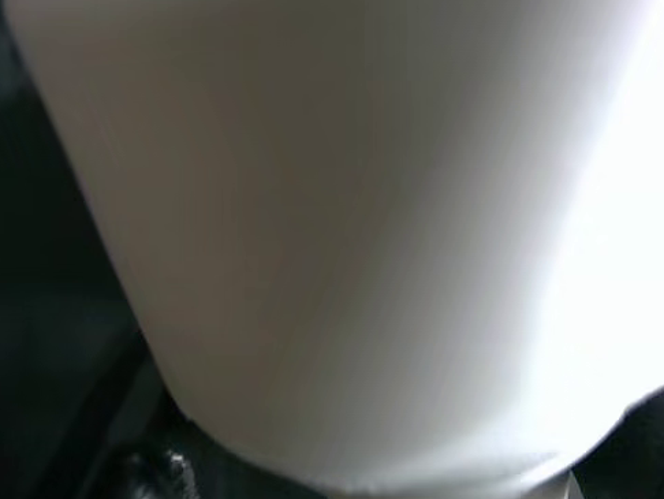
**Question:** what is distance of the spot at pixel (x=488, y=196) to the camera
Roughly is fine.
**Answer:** 5 centimeters

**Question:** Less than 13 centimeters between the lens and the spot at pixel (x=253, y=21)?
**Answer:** yes

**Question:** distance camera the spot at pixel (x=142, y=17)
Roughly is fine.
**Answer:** 6 centimeters

